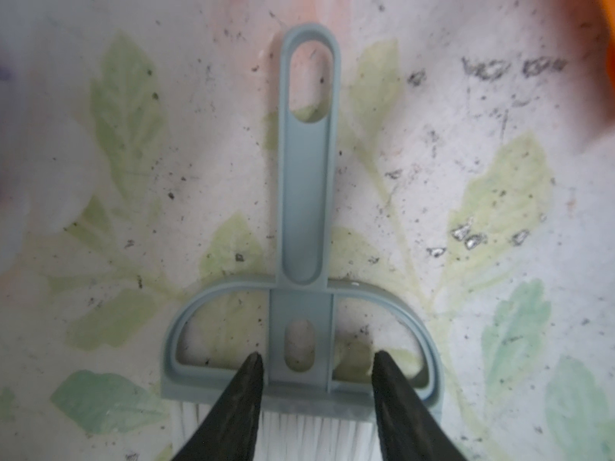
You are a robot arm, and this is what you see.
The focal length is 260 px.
* **depth separation point (238, 439) to point (57, 71):** 0.028 metres
* **range to the brush located at (305, 199):** 0.093 metres
* **point (431, 108) distance from lens:** 0.083 metres
* **depth to point (416, 156):** 0.087 metres
* **sensor-to-point (513, 23) distance:** 0.076 metres
* **depth to point (84, 29):** 0.093 metres
* **range to point (392, 314):** 0.098 metres
